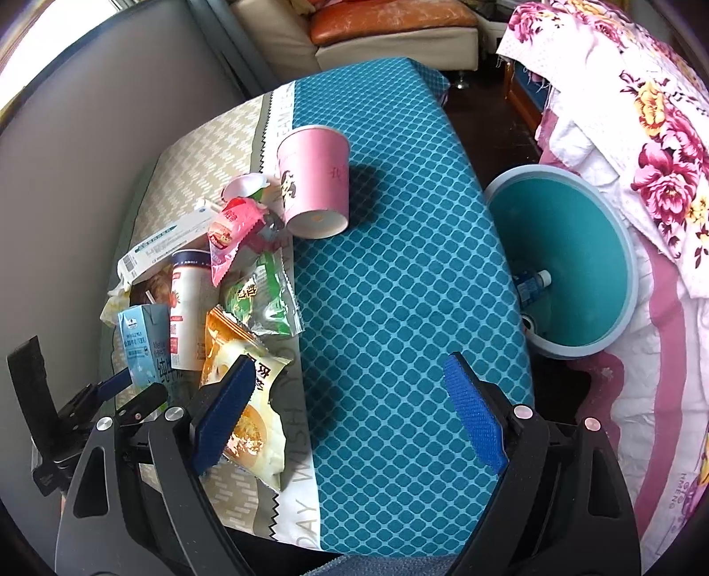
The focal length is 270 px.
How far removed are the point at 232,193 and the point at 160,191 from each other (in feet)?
0.779

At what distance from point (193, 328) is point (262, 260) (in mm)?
89

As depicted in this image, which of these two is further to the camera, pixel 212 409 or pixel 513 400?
pixel 513 400

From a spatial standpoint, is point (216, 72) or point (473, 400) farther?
point (216, 72)

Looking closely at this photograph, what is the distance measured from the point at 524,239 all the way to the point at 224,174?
478mm

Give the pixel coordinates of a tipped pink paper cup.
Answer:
(317,181)

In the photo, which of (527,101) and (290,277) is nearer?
(290,277)

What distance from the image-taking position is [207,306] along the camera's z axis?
0.734 ft

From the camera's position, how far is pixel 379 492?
6.52 inches

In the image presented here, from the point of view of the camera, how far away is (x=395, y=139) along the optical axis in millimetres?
266

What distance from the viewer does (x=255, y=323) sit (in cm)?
20.1

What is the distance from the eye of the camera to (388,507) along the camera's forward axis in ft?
0.516

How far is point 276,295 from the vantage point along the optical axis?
206mm

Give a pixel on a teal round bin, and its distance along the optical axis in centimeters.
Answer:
(576, 262), 32.6 centimeters

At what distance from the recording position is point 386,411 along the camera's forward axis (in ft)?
0.616

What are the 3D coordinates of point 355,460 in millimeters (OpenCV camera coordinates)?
(4, 135, 180)

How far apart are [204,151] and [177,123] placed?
44.1 cm

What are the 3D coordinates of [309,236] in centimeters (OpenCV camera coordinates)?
(-3.7, -4.5, 24.3)

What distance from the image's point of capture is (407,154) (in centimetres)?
25.5

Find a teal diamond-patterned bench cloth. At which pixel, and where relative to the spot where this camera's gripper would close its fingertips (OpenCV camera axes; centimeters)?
(399, 310), offset (3.7, -1.8, 7.9)
